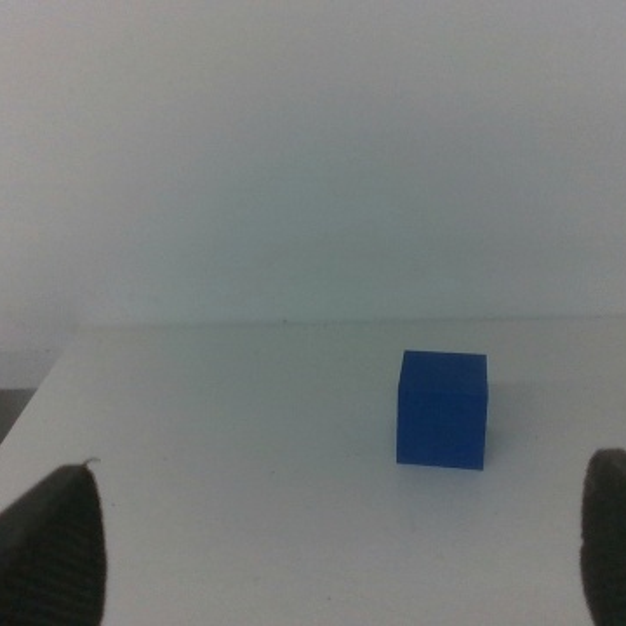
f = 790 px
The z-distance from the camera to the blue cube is 448 millimetres.
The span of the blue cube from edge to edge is 51 millimetres.
